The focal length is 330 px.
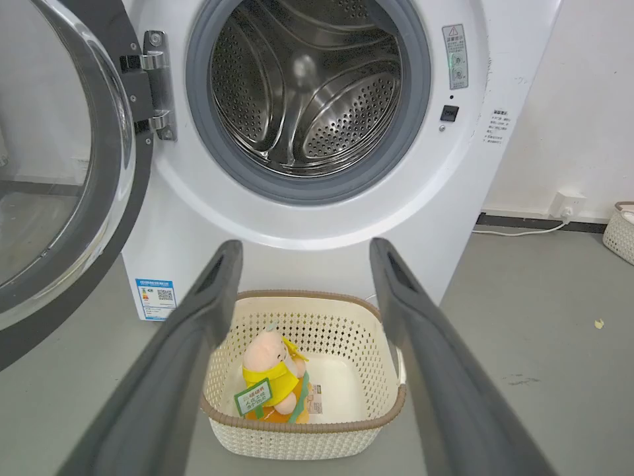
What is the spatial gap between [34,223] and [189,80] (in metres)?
0.254

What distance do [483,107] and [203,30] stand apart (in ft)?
1.268

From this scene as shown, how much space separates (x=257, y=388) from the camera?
442 mm

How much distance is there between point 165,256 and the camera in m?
0.560

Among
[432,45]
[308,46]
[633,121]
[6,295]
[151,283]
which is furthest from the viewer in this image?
[633,121]

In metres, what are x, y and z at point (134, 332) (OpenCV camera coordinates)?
(-0.378, 0.195, 0.660)

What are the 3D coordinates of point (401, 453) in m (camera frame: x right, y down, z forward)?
(0.136, 0.350, 0.524)

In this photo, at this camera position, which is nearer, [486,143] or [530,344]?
[486,143]

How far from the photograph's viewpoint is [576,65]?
2.944 feet

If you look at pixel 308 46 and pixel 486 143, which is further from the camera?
pixel 308 46

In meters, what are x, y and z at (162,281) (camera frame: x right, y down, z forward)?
(-0.285, 0.081, 0.591)

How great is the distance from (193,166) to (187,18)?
19.7 cm

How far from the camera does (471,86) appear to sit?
1.445ft

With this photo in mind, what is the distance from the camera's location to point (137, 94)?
38.1 centimetres

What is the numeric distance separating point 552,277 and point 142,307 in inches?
43.53

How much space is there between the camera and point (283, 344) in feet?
1.671

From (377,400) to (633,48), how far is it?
121.1 cm

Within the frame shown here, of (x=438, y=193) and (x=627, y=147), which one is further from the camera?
(x=627, y=147)

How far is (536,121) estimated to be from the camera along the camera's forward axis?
3.234ft

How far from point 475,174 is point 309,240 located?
0.288 m

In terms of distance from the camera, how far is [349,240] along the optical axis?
0.560 metres

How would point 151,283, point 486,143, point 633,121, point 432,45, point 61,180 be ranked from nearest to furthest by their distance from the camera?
point 61,180 < point 432,45 < point 486,143 < point 151,283 < point 633,121

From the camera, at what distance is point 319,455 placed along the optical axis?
0.470 metres
